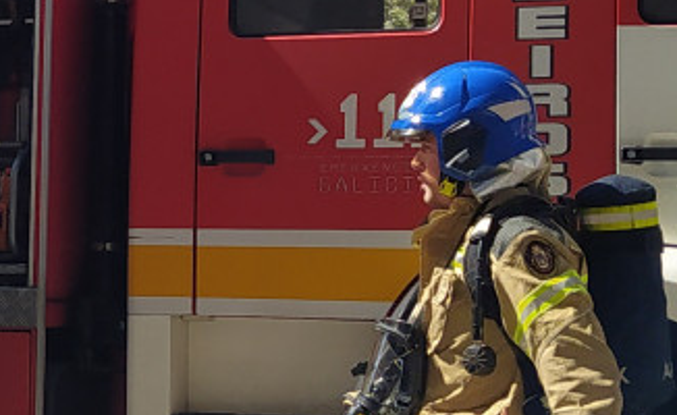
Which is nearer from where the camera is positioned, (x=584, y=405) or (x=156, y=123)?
(x=584, y=405)

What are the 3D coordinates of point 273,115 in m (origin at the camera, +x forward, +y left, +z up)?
(4.33, 0.20, 0.28)

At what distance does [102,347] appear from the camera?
4536mm

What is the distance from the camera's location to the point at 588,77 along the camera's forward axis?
13.5ft

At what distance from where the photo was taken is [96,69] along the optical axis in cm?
459

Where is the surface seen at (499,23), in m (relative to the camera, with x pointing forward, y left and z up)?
(4.16, -0.47, 0.54)

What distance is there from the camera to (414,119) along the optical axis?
323cm

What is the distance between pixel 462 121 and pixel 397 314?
761 millimetres

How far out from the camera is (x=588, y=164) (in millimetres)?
4082

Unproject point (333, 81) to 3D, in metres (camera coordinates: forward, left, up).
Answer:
(4.28, 0.02, 0.38)

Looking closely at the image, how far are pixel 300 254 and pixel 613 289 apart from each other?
1260 millimetres

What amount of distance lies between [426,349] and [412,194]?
102 centimetres

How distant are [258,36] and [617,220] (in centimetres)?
149

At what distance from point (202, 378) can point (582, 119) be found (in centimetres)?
141

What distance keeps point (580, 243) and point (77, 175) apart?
1887 mm

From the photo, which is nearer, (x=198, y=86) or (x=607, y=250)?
(x=607, y=250)

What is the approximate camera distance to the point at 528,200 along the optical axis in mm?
3178

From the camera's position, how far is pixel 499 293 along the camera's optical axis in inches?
120

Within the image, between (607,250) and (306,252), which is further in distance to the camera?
(306,252)

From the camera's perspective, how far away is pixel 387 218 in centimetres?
421

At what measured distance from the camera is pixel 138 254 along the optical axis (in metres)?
4.41
